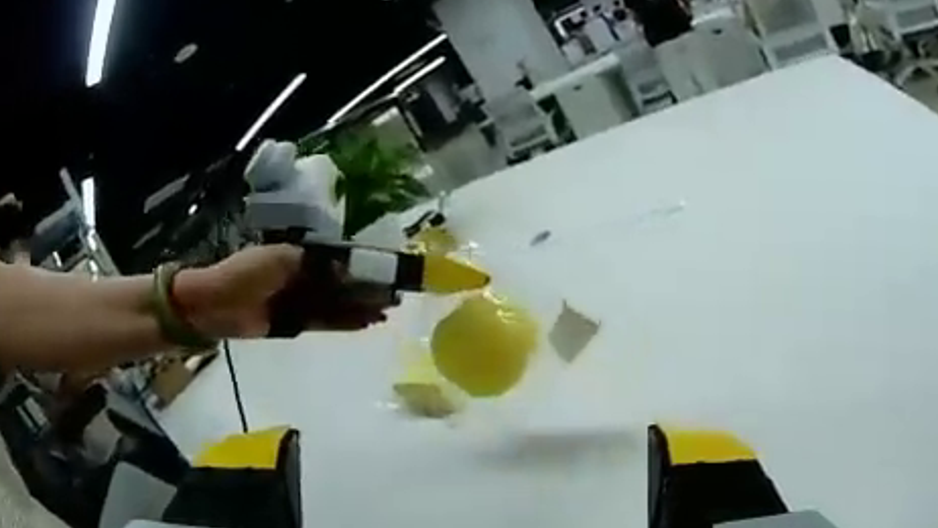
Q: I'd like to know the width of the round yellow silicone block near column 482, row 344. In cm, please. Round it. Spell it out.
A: Seven centimetres
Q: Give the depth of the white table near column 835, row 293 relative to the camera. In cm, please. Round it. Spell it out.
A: Twenty-seven centimetres
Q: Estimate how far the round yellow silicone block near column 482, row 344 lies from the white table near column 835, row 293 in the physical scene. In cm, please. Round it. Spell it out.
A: Thirty-one centimetres
